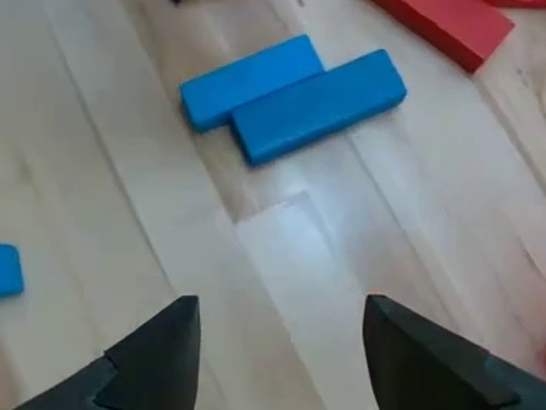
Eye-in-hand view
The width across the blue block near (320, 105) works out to 31 millimetres.
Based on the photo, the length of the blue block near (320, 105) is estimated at 91 millimetres.
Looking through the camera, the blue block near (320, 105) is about 246 millimetres away.
